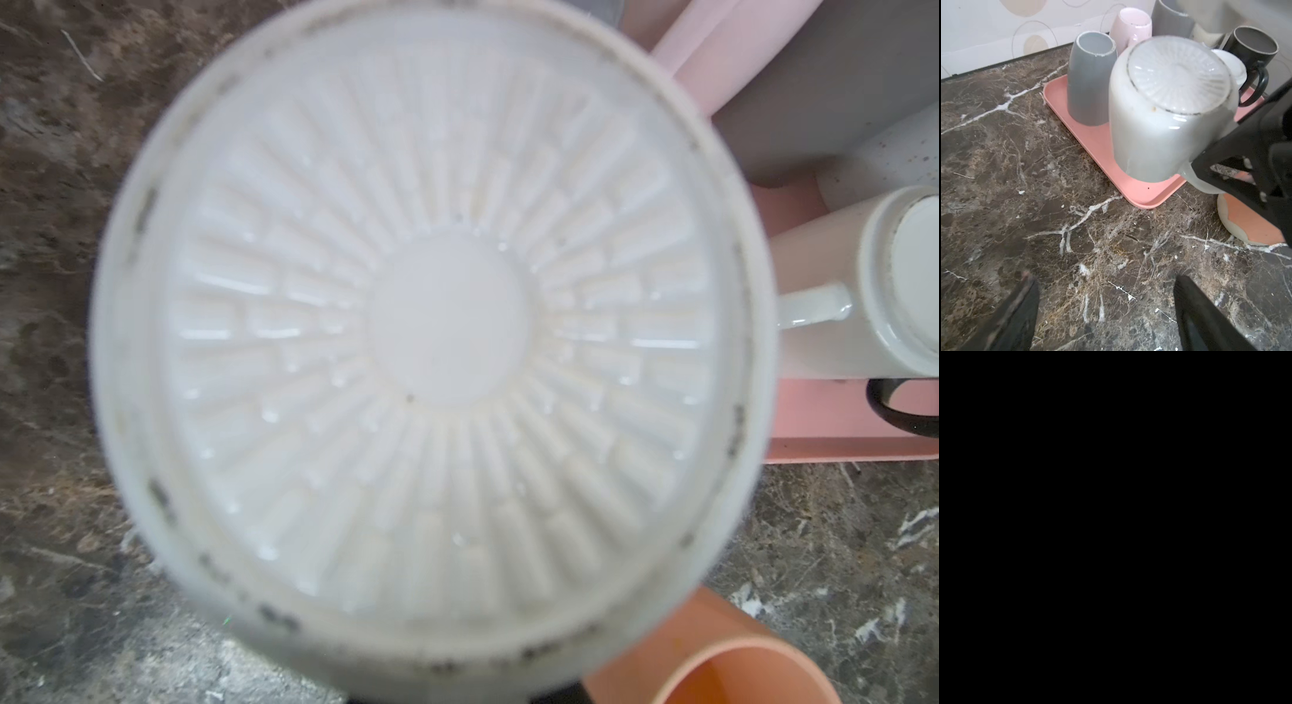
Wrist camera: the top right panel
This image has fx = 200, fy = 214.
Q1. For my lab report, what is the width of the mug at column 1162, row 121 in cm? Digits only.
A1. 8.4

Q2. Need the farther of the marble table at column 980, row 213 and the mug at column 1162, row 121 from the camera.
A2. marble table

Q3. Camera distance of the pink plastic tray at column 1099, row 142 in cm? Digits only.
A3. 30.9

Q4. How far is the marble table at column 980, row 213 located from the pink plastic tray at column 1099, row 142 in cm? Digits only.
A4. 18.1

